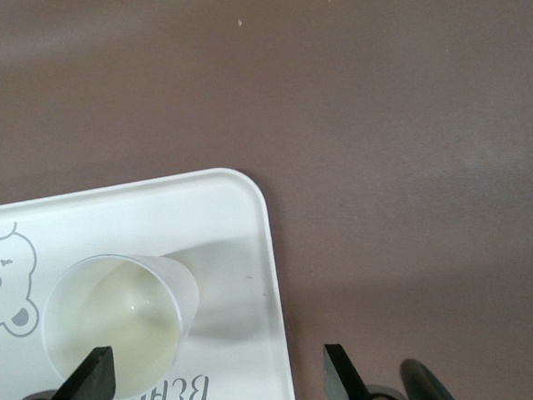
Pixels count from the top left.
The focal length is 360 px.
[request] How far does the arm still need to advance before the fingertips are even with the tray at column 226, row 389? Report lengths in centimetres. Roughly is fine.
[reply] The tray at column 226, row 389: 9 centimetres.
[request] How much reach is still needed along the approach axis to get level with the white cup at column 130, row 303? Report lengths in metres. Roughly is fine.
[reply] I'd say 0.10 metres.
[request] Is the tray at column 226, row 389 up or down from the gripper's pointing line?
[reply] You'd move down.
